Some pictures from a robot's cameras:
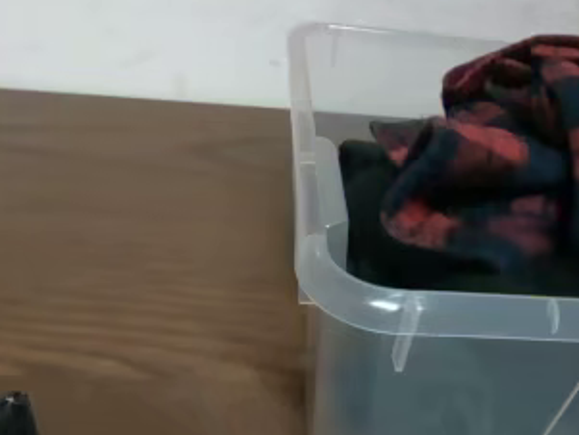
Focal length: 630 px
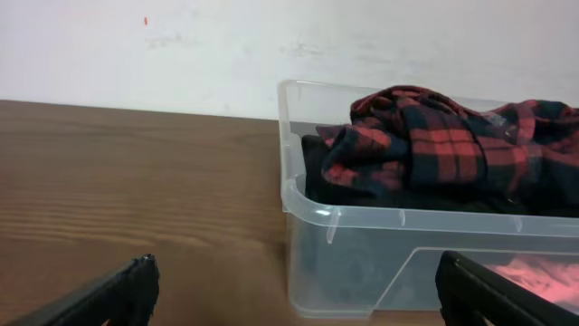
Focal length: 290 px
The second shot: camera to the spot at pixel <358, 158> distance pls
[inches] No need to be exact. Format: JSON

{"answer_in": 10}

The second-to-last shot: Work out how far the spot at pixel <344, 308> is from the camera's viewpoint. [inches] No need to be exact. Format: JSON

{"answer_in": 7}

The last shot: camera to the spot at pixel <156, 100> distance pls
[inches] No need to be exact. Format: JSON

{"answer_in": 23}

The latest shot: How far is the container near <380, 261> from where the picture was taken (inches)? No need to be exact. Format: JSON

{"answer_in": 9}

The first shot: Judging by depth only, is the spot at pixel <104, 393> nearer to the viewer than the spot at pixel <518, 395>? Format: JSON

{"answer": false}

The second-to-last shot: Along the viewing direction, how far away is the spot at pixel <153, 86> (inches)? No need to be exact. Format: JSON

{"answer_in": 24}

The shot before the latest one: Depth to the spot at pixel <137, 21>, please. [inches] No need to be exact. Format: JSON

{"answer_in": 22}

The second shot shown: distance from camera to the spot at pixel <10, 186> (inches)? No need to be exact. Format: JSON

{"answer_in": 14}

